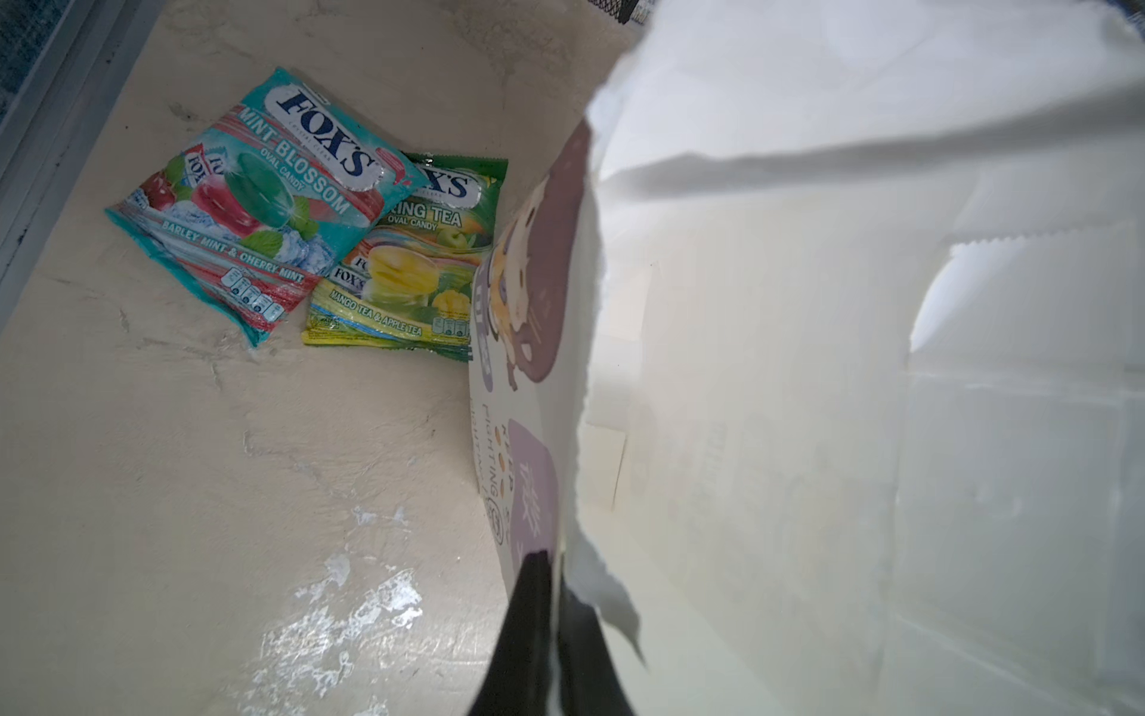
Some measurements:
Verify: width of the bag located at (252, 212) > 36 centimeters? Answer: nope
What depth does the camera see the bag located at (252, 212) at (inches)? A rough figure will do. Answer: around 11 inches
